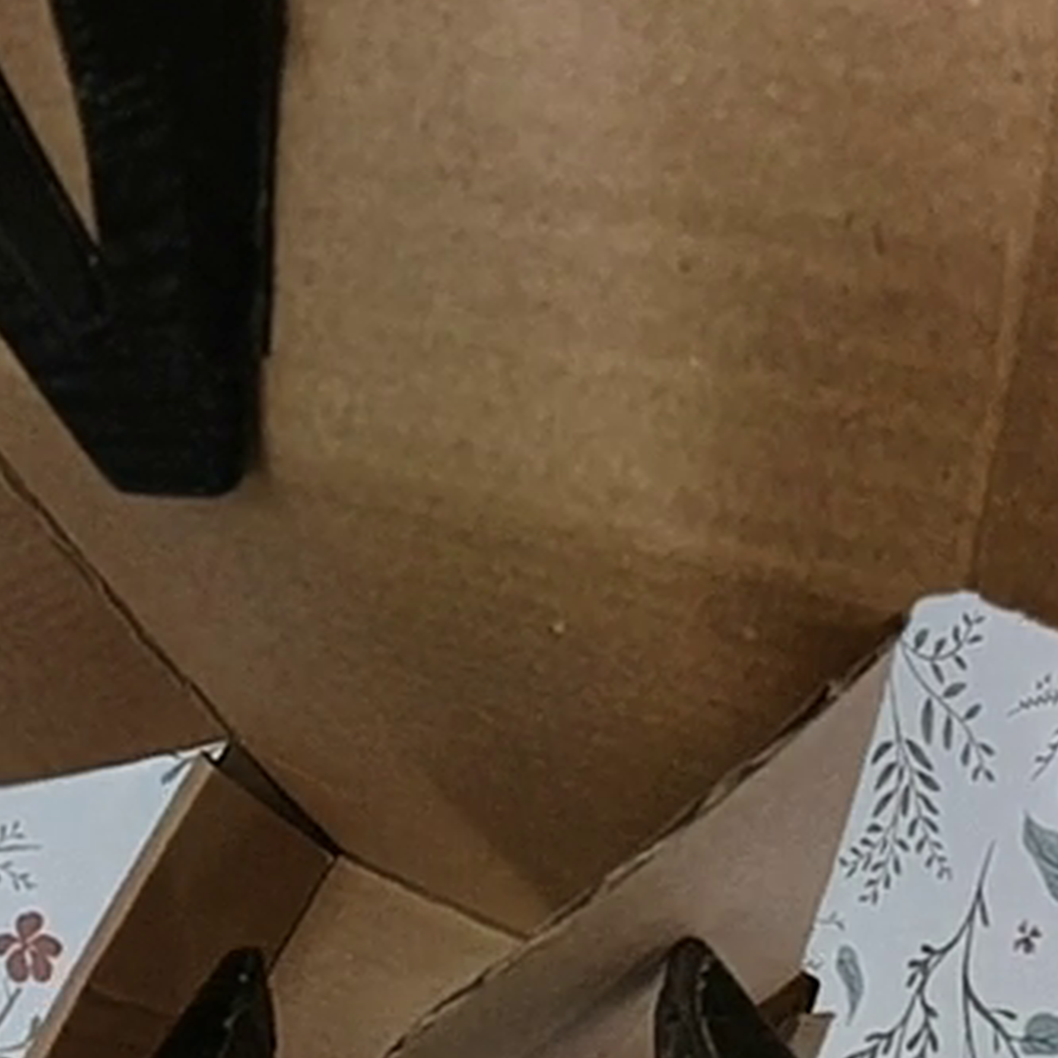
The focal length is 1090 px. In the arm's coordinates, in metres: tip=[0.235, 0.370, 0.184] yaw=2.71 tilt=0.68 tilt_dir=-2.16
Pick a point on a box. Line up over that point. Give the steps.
Box: at (872, 131)
Where the gripper would land: (370, 807)
Error right in the picture ≈ 0.016 m
Error up in the picture ≈ 0.057 m
Picture right, in the arm's axes = (cos(yaw), sin(yaw)) = (cos(2.71), sin(2.71)) = (-0.908, 0.418)
Picture up, in the arm's axes = (-sin(yaw), cos(yaw)) = (-0.418, -0.908)
Move = error right × picture right + error up × picture up = 0.016 × (-0.908, 0.418) + 0.057 × (-0.418, -0.908) = (-0.038, -0.045) m
Target = tip + move = (0.235, 0.370) + (-0.038, -0.045) = (0.197, 0.325) m
Distance to move = √((-0.038)² + (-0.045)²) = 0.059 m
Already lined up (within 0.02 m)? 0.059 ≥ 0.02, so no
